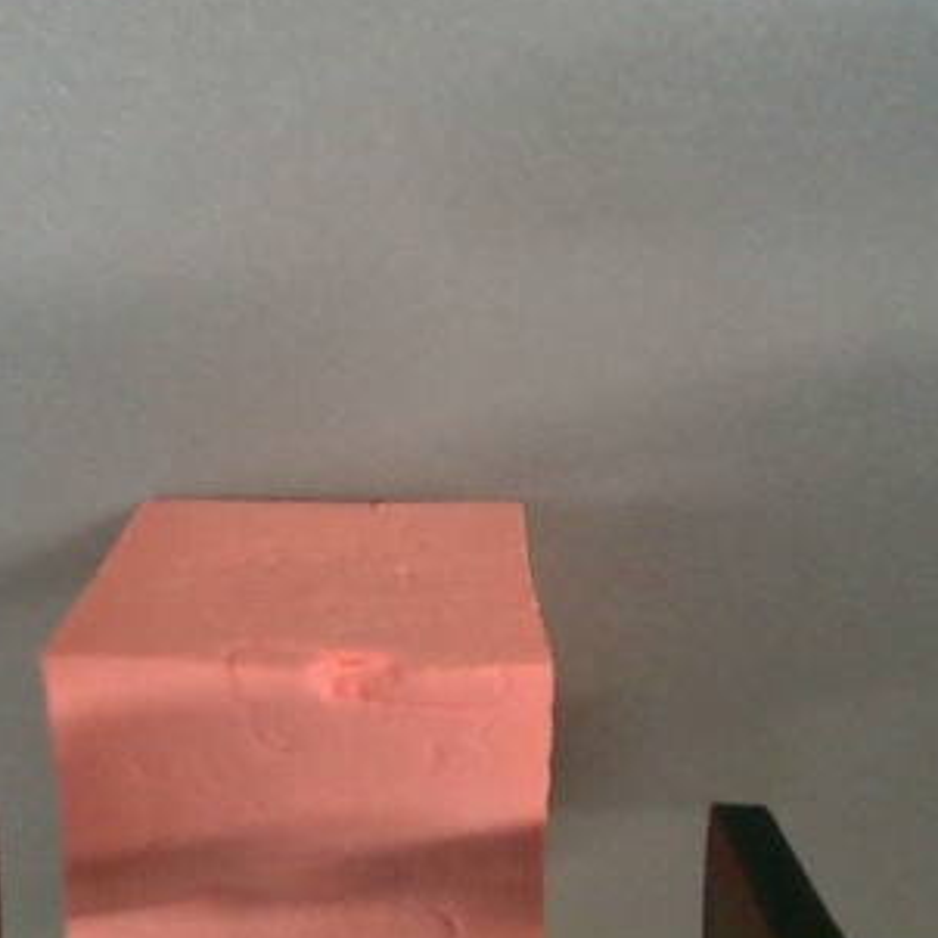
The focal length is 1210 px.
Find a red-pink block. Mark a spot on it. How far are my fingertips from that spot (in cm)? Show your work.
Where the fingertips would meet: at (353, 872), depth ≈ 16.4 cm
Red-pink block: at (299, 691), depth ≈ 14.0 cm
Ahead = object depth − fingertip depth = 14.0 − 16.4 = -2.4 cm
Right of the fingertips ≈ -0.5 cm
Down from the fingertips ≈ -3.0 cm
Distance = √(ahead² + right² + down²) = √((-2.4)² + (-0.5)² + (-3.0)²) = 3.9 cm
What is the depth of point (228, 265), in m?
0.185
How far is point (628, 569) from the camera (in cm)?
19.8
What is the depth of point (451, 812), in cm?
14.3
